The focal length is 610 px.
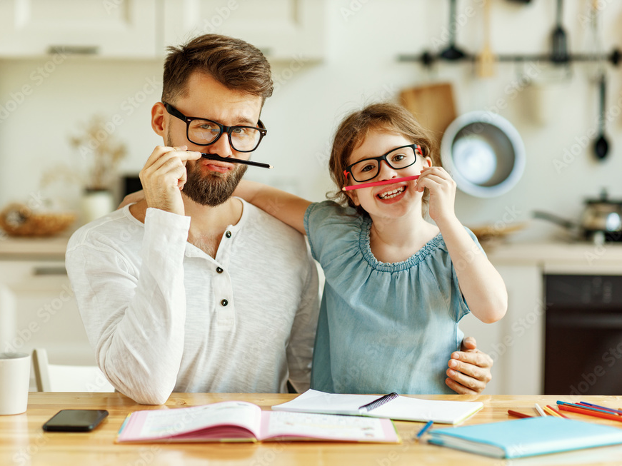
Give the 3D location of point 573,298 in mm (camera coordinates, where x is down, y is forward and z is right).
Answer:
(282, 2637, 1123)

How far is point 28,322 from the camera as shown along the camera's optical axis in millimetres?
2689

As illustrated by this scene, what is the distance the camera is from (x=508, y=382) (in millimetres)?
2671

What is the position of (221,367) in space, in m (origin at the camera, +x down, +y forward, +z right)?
(0.32, 1.44, -0.21)

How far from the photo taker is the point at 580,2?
314 cm

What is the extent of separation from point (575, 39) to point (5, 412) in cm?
313

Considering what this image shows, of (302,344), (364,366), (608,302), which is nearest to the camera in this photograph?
(364,366)

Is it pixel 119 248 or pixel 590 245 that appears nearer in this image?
pixel 119 248

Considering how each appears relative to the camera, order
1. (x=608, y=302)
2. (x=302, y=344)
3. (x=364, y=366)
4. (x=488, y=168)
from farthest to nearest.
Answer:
1. (x=488, y=168)
2. (x=608, y=302)
3. (x=302, y=344)
4. (x=364, y=366)

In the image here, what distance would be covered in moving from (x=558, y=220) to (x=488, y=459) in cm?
250

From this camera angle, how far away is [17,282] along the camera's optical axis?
267 cm

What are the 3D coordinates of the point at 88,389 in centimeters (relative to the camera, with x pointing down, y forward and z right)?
(40, 157, -57)

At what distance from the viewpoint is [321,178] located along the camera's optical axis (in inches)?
127

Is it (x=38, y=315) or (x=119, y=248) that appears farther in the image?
(x=38, y=315)

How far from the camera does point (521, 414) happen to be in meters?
1.04

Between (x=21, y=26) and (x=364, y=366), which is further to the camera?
(x=21, y=26)

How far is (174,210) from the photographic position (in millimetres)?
1205

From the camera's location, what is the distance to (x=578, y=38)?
316 centimetres

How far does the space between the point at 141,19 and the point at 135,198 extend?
61.4 inches

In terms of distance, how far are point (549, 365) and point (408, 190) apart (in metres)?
1.64

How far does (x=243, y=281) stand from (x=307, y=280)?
198 mm

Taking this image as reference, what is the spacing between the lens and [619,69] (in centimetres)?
317

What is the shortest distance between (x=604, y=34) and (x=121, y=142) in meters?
2.55
